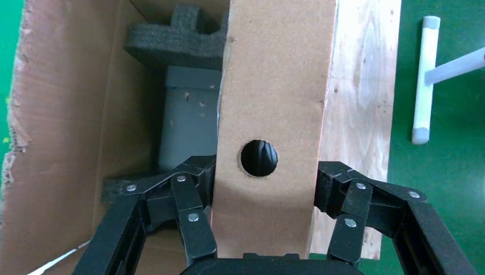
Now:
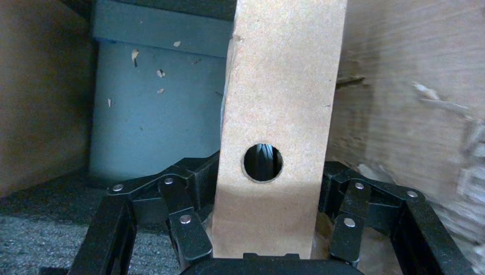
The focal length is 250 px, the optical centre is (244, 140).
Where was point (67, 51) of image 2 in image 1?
[149, 95]
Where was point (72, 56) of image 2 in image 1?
[151, 97]
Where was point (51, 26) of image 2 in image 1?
[143, 81]
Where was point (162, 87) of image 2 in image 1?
[203, 113]
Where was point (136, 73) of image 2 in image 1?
[187, 104]
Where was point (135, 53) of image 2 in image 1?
[187, 93]
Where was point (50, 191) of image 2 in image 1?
[139, 174]
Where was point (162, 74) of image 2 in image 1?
[203, 104]
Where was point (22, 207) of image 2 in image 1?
[131, 178]
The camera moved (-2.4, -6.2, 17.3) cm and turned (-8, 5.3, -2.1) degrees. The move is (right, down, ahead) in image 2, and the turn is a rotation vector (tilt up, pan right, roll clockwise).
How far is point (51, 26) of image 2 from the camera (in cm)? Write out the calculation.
Same point in image 1: (143, 81)
Lens distortion: small
Corrected for the turn = (143, 81) rotated by (8, -5.3, 2.1) degrees = (113, 34)
Shift in x = 113 - 51 = 62 px
Pixels from centre = 113 - 244 = -131 px
Depth = (focal length * move right - pixels from centre * move ahead) / shift = (250 * (-2.4) - (-131) * 17.3) / 62 = (-600 - (-2266.3)) / 62 = 1666.3 / 62 = 26.9 cm
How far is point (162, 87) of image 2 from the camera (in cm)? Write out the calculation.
Same point in image 1: (203, 113)
Lens distortion: small
Corrected for the turn = (203, 113) rotated by (8, -5.3, 2.1) degrees = (179, 74)
Shift in x = 179 - 162 = 17 px
Pixels from centre = 179 - 244 = -65 px
Depth = (focal length * move right - pixels from centre * move ahead) / shift = (250 * (-2.4) - (-65) * 17.3) / 17 = (-600 - (-1124.5)) / 17 = 524.5 / 17 = 30.9 cm
